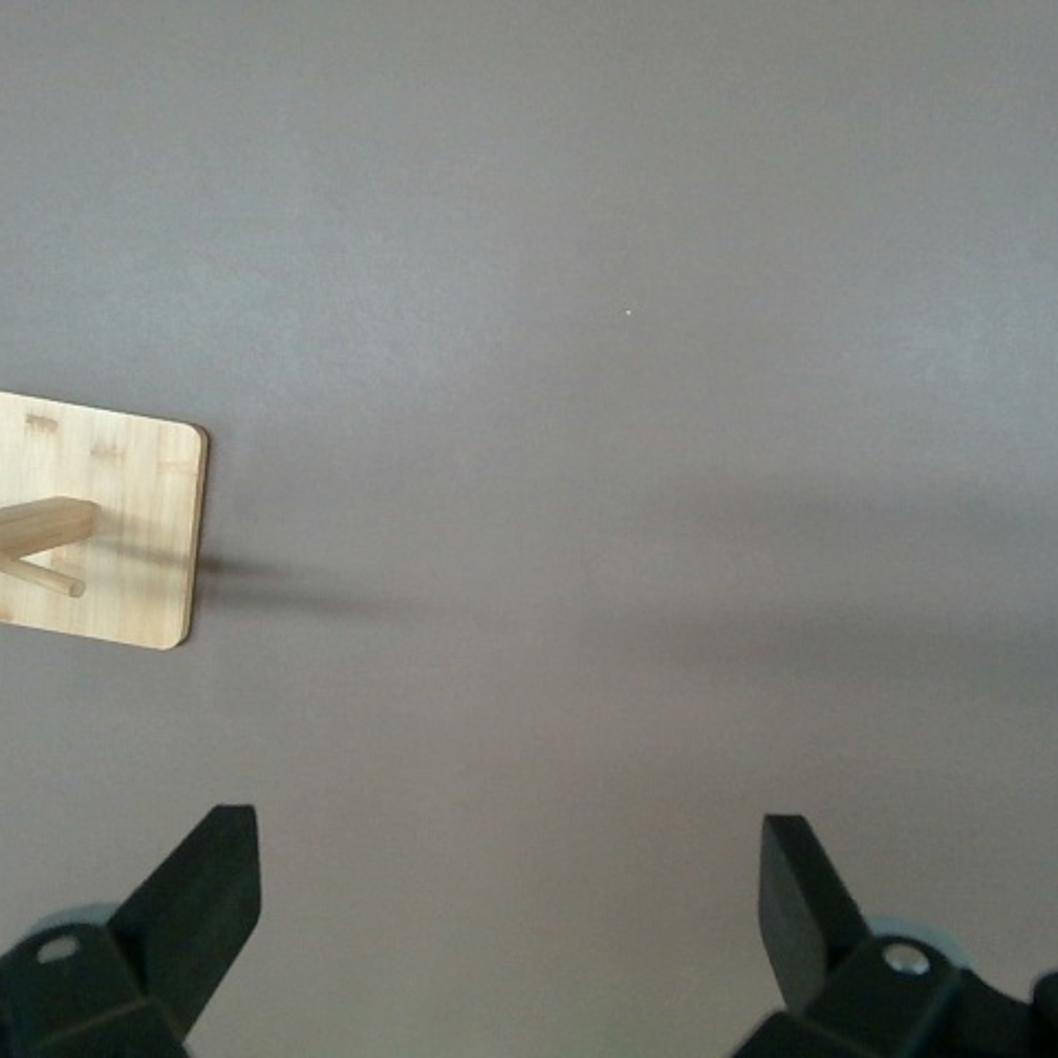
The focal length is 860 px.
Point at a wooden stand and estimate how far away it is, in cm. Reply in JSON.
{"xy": [95, 490], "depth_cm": 58.4}
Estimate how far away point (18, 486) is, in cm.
58.2
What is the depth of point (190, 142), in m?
0.56
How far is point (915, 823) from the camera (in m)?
0.63
